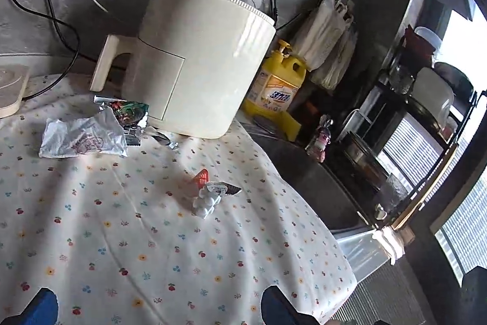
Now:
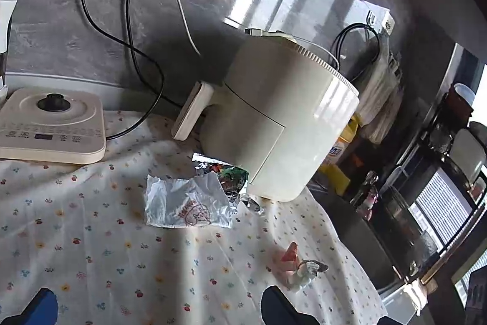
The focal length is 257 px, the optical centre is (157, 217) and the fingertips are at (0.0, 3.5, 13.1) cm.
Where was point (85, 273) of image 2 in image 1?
out of view
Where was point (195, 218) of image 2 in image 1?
[85, 148]
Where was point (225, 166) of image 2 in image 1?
[126, 103]
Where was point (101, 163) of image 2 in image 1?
[13, 115]
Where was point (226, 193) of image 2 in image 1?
[124, 125]
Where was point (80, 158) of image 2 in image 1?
out of view
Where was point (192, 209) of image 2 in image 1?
[85, 141]
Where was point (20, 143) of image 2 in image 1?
out of view
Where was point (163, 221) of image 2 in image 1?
[55, 153]
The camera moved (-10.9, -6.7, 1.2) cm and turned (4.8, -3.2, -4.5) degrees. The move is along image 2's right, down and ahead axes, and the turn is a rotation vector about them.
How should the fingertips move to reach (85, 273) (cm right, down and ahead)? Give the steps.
Match in image 1: out of view, so can't triangulate
Depth ≈ 22.6 cm
Right of the camera ≈ -6.6 cm
Down from the camera ≈ 5.1 cm
Offset = (right, down, depth) - fingertips = (-6.6, 5.1, 22.6) - (0.0, 3.5, 13.1) = (-6.6, 1.6, 9.5) cm
Would the fingertips close on that exact spot? no
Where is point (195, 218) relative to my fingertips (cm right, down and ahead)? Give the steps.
Match in image 1: (85, 148)
Lens distortion: small
With the camera's turn undone = (85, 148) rotated by (-4.8, 3.2, 4.5) degrees = (106, 167)
Shift in x = 106 - 195 = -89 px
Pixels from centre = 106 - 157 = -51 px
Depth = (focal length × move right - pixels from centre × move ahead) / shift = (257 × (-10.9) - (-51) × 1.2) / (-89) = (-2801.3 - (-61.2)) / (-89) = -2740.1 / (-89) = 30.8 cm
Right of the camera = (x - centre x) × depth / focal length = (195 - 157) × 30.8 / 257 = 4.6 cm
Down from the camera = (y - centre y) × depth / focal length = (218 - 217) × 30.8 / 257 = 0.1 cm
Offset = (right, down, depth) - fingertips = (4.6, 0.1, 30.8) - (0.0, 3.5, 13.1) = (4.6, -3.4, 17.7) cm
Would the fingertips close on that exact spot? no
